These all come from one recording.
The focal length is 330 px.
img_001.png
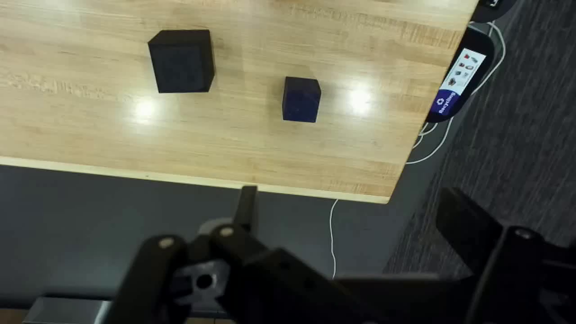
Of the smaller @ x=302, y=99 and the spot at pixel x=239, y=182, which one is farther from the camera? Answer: The spot at pixel x=239, y=182.
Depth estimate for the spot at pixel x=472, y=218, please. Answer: ~13.2 centimeters.
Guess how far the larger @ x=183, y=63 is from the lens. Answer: ~41.7 centimeters.
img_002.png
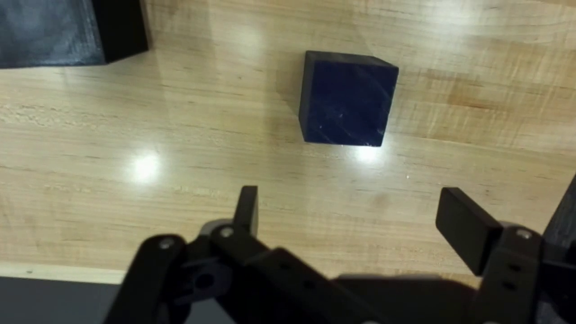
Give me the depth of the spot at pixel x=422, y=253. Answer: ~30.9 centimeters.
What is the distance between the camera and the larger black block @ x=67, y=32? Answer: ~16.0 centimeters.
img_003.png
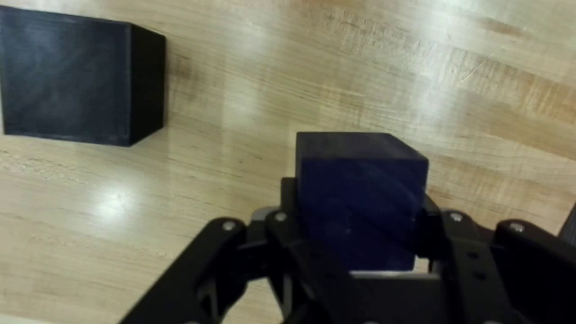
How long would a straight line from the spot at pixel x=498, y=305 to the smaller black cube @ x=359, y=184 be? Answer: ~6.5 centimeters.
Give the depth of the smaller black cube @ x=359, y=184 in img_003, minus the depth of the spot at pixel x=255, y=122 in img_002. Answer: -12.2 centimeters.
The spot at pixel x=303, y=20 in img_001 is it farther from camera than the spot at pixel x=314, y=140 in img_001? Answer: No.
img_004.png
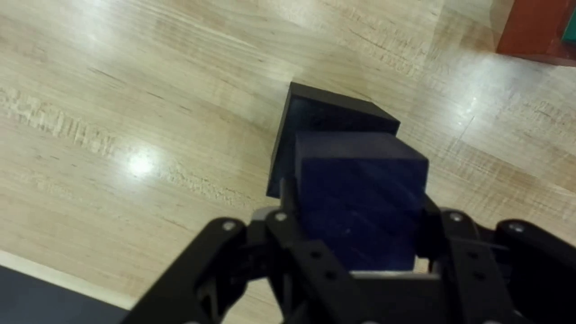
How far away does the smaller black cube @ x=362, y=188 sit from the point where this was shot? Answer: ~13.6 centimeters.
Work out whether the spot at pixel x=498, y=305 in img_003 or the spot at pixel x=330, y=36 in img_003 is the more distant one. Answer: The spot at pixel x=330, y=36 in img_003.
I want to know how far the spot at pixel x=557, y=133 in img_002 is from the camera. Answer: ~26.7 centimeters.
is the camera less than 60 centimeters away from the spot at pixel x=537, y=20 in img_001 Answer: No.
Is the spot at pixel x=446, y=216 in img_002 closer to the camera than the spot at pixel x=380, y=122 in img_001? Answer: Yes.
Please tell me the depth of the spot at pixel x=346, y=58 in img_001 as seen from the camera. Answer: ~49.1 centimeters.
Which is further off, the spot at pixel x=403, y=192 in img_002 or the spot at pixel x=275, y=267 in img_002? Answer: The spot at pixel x=403, y=192 in img_002.
